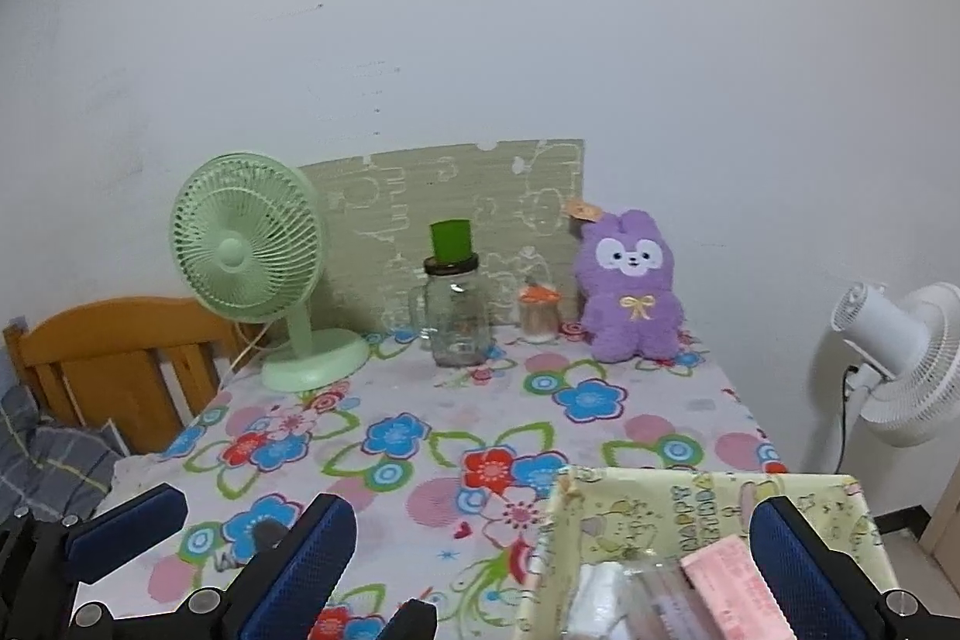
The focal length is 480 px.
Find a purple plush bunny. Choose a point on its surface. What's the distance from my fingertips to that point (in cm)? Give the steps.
Where the fingertips would meet: at (555, 495), depth ≈ 12.9 cm
Purple plush bunny: at (622, 267), depth ≈ 61.3 cm
Ahead = object depth − fingertip depth = 61.3 − 12.9 = 48.4 cm
Right of the fingertips ≈ 9.1 cm
Down from the fingertips ≈ -16.3 cm
Total distance = √(ahead² + right² + down²) = √(48.4² + 9.1² + (-16.3)²) = 51.9 cm
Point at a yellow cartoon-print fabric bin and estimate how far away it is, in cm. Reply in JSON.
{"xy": [600, 512], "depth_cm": 29.2}
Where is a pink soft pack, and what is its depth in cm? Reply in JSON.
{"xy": [725, 576], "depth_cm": 24.3}
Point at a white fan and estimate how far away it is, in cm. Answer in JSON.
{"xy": [923, 345], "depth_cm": 57.9}
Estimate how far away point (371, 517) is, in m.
0.38
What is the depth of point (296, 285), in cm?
50.3
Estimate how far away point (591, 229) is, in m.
0.65
